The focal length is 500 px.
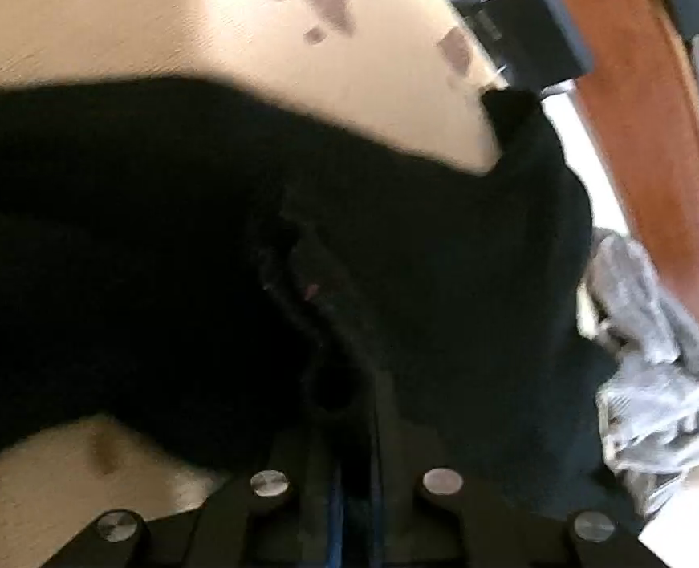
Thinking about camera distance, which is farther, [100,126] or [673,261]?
[673,261]

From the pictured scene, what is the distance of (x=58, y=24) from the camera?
0.11m

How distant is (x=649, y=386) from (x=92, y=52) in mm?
486

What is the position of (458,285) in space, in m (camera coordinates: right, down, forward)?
(0.050, 0.001, 0.223)

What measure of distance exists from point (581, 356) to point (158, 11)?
34.1 cm

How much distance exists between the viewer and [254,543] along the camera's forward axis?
70 mm

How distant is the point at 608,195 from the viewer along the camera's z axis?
1.484 ft

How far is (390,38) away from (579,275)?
0.21m

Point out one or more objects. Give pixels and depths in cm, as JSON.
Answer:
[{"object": "black garment", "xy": [57, 259], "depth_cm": 9.8}]

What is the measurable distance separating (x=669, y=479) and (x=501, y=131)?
42.0 centimetres

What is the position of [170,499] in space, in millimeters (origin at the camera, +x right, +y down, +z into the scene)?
(-46, 56, 113)

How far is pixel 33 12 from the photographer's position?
0.337 ft

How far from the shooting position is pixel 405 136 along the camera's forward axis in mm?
237

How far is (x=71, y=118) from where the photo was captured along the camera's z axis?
105mm

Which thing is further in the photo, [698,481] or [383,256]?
[698,481]

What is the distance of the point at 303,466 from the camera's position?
8.9cm

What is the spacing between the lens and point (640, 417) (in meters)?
0.41

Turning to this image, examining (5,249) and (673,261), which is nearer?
(5,249)
